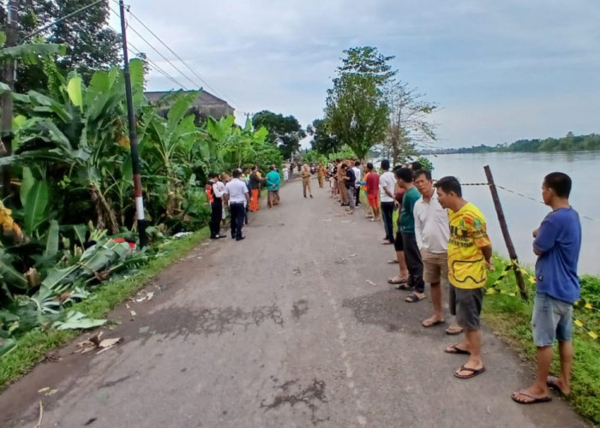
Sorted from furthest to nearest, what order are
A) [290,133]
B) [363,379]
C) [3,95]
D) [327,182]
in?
[290,133] → [327,182] → [3,95] → [363,379]

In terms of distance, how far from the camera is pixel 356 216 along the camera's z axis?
1273 cm

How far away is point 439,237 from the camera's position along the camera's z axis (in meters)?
4.42

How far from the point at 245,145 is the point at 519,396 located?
17.4m

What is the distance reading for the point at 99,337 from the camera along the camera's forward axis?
4.92 m

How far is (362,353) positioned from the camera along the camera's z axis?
13.5ft

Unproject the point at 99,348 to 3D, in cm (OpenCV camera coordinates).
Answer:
(-219, 148, 468)

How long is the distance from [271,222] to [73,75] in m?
6.22

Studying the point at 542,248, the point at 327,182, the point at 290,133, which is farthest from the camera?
the point at 290,133

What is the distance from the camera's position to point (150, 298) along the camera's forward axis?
6.28 meters

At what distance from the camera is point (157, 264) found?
778 centimetres

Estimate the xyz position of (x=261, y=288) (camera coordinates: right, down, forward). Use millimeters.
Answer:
(-582, 1106, 6379)

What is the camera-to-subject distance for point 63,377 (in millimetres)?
4121

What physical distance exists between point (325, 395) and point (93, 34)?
24.6m

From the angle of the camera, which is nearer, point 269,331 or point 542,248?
point 542,248

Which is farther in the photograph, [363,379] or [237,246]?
[237,246]

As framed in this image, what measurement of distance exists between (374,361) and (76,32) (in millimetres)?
24108

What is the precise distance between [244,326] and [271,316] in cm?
40

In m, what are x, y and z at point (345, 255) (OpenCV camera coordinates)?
(0.85, 0.77, 7.96)

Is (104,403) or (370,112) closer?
(104,403)

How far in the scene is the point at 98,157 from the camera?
8945 millimetres

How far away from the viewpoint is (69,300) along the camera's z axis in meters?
6.17

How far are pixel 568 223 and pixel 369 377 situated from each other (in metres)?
1.98
